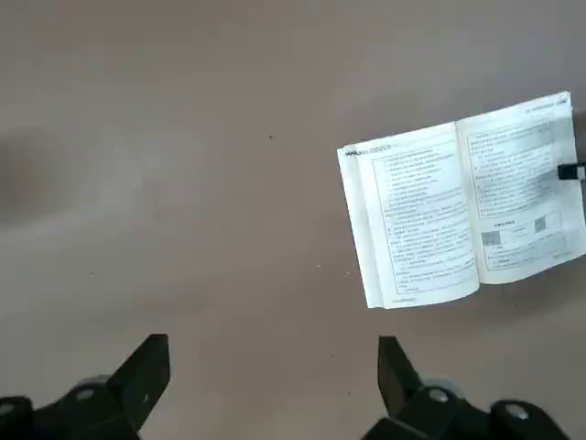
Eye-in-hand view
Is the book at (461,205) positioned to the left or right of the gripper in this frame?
right
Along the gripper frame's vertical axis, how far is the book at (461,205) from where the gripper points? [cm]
3.5 up
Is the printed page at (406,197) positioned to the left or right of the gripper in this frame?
right
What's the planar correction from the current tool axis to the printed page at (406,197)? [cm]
15.0 to the right, 4.7 up
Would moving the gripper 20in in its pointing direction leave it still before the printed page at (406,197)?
No
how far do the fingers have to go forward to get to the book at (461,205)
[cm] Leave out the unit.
33.1
